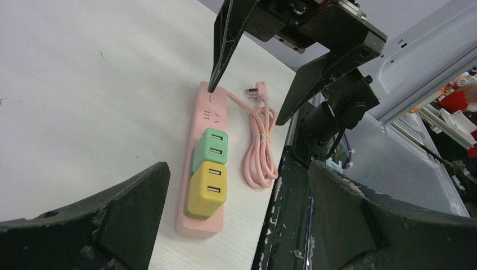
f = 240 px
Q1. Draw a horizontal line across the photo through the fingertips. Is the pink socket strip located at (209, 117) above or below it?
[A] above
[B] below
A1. A

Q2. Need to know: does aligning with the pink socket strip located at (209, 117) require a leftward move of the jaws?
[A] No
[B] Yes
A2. B

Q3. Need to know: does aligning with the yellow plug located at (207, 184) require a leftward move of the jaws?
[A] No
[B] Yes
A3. B

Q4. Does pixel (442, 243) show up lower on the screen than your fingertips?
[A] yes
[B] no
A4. A

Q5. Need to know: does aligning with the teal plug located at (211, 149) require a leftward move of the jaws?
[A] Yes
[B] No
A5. A

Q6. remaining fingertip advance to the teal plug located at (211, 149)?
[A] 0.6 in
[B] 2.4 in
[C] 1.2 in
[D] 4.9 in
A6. B

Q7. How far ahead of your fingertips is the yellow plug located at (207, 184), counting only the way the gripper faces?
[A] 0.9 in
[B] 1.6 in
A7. A

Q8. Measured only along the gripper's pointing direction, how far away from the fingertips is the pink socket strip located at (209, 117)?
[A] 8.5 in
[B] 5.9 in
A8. B

